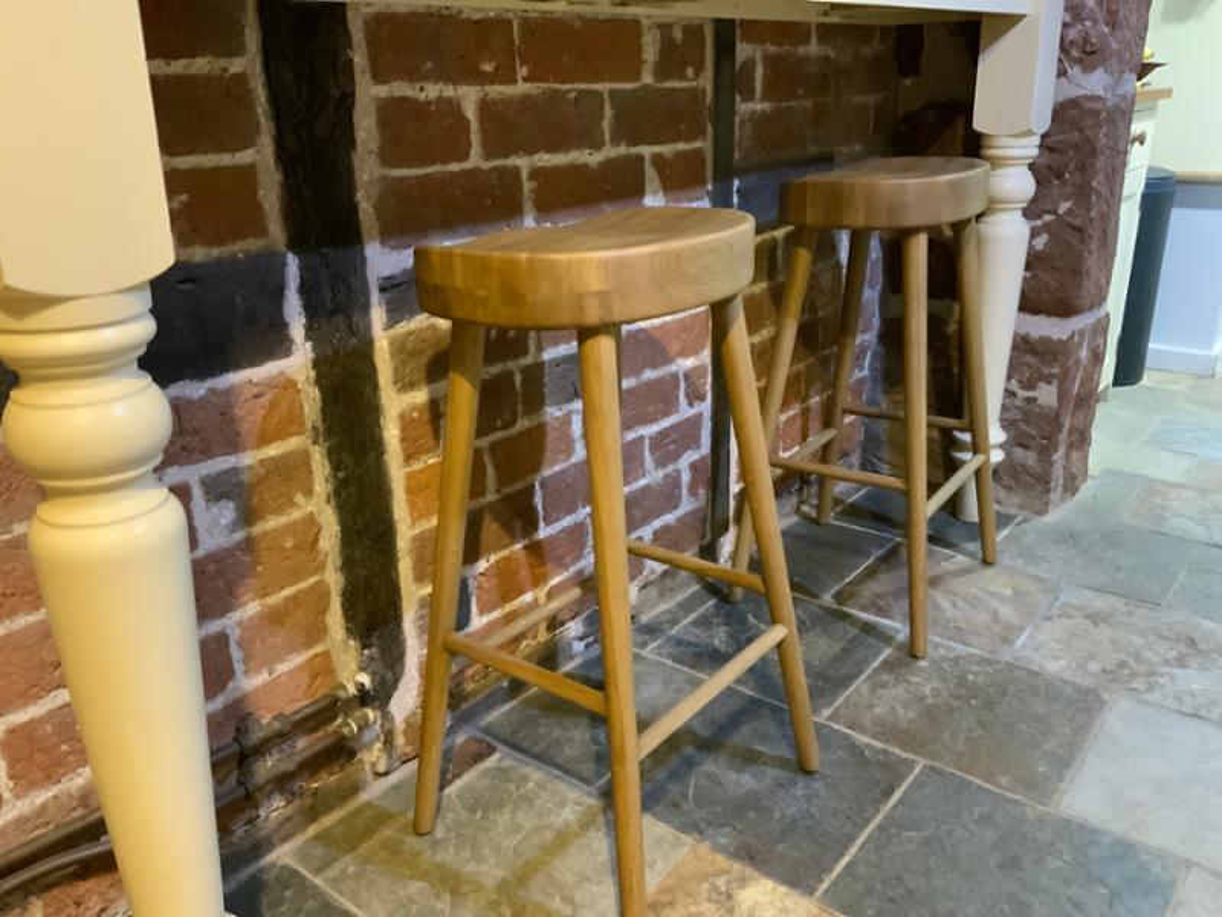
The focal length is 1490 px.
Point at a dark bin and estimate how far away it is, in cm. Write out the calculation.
Location: (1144, 277)
Endpoints: (1126, 384), (1163, 168)
Span in pixels = sqrt((1163 - 1126)^2 + (384 - 168)^2) = 219 px
Actual span ≈ 53.4 cm
Distance from the camera = focal length * actual span / span in pixels = 1490 * 53.4 / 219 = 363.3 cm
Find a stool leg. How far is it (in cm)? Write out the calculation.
Location: (446, 550)
Endpoints: (423, 830), (469, 326)
Span in pixels = sqrt((469 - 423)^2 + (830 - 326)^2) = 506 px
Actual span ≈ 63.6 cm
Distance from the camera = focal length * actual span / span in pixels = 1490 * 63.6 / 506 = 187.3 cm
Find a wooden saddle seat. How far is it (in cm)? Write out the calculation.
Location: (590, 268)
Endpoints: (419, 286), (752, 249)
Span in pixels = sqrt((752 - 419)^2 + (286 - 249)^2) = 335 px
Actual span ≈ 38.3 cm
Distance from the camera = focal length * actual span / span in pixels = 1490 * 38.3 / 335 = 170.3 cm
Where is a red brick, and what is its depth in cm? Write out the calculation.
Location: (440, 48)
Endpoints: (365, 43), (514, 54)
Span in pixels = sqrt((514 - 365)^2 + (54 - 43)^2) = 149 px
Actual span ≈ 19.2 cm
Distance from the camera = focal length * actual span / span in pixels = 1490 * 19.2 / 149 = 192.0 cm
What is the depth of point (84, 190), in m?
1.312
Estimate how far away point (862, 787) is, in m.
2.034
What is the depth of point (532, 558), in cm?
223.8
